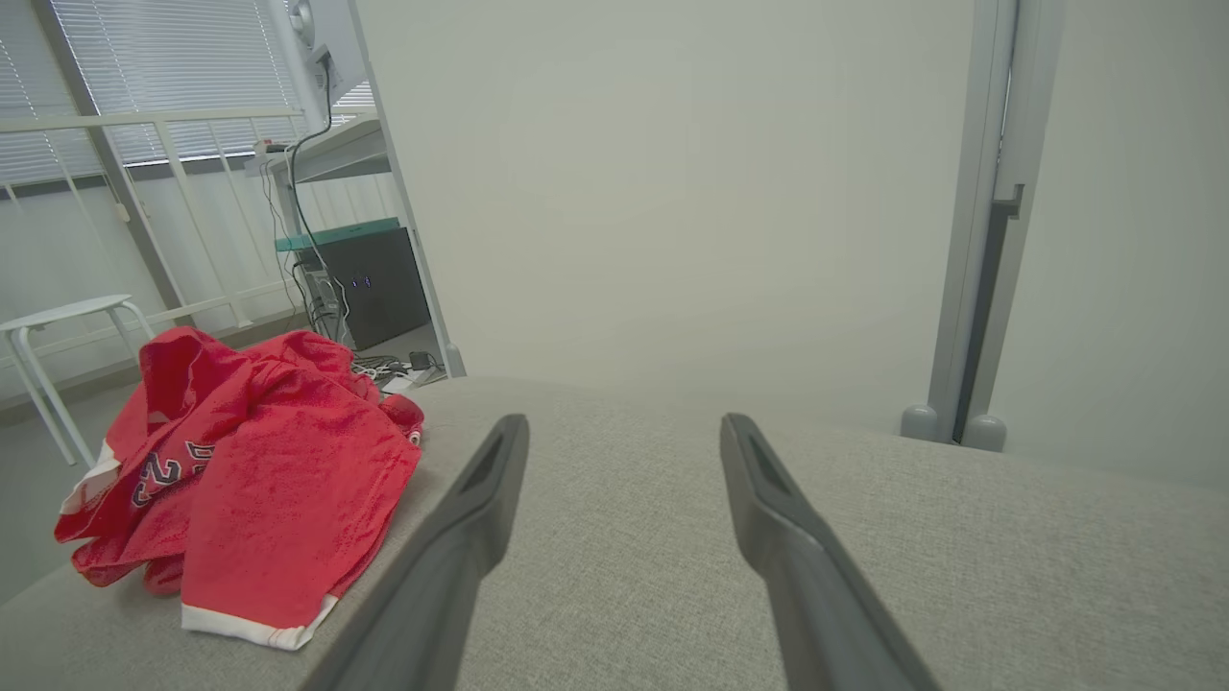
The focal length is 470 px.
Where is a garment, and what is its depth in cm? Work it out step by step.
Location: (251, 461)
Endpoints: (182, 607), (313, 333)
Size in pixels = sqrt((313 - 182)**2 + (607 - 333)**2) = 304 px
Actual size ~ 17.7 cm
Depth = focal length * actual size / size in pixels = 470 * 17.7 / 304 = 27.4 cm
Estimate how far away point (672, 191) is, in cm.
66.5
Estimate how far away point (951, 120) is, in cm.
46.9
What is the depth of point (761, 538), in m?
0.081
